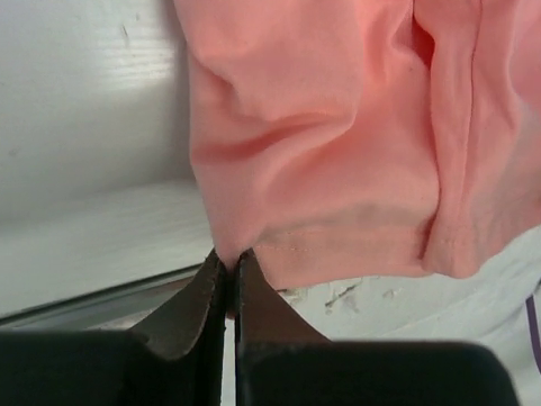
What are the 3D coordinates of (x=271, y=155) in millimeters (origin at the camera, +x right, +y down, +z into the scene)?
(0, -16, 150)

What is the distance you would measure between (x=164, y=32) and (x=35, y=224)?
90 mm

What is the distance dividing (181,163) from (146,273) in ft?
0.19

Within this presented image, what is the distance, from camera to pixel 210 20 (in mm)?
149

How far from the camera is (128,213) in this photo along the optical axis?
0.19m

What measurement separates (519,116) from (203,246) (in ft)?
0.49

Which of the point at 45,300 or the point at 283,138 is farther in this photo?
the point at 45,300

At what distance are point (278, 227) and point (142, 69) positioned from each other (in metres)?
0.08

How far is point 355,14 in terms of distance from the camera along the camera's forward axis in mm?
162

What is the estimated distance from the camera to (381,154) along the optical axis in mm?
166

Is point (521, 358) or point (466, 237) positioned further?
point (521, 358)

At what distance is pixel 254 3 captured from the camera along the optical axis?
152 millimetres

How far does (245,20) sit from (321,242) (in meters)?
0.08

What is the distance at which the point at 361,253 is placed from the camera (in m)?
0.17

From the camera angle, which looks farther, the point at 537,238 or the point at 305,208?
the point at 537,238

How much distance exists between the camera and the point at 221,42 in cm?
15.1

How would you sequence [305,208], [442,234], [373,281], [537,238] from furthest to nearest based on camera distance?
[537,238], [373,281], [442,234], [305,208]

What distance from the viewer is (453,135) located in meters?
0.17

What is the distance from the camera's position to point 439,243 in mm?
179

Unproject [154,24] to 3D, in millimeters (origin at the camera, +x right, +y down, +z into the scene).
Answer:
(-42, -65, 157)

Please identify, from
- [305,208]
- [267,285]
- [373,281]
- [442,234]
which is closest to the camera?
[267,285]

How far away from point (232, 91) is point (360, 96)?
48 mm

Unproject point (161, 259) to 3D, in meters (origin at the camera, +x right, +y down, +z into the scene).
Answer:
(-0.052, 0.027, 0.206)
